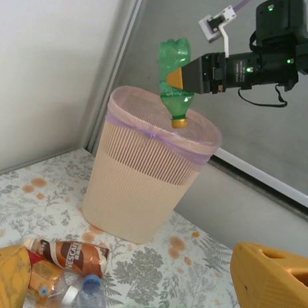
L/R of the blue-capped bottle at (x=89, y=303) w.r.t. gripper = left
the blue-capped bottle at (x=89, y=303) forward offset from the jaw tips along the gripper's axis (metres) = 0.227
